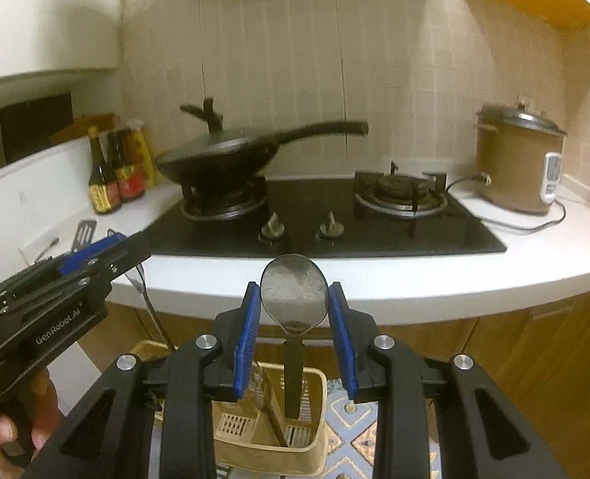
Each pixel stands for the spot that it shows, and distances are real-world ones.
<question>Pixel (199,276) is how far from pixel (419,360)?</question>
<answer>0.366 metres</answer>
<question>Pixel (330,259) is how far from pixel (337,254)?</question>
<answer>0.015 metres</answer>
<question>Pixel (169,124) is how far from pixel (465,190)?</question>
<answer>0.980 metres</answer>
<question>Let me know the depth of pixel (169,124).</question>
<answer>0.821 metres</answer>
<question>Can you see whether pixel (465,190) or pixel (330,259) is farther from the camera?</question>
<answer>pixel (465,190)</answer>
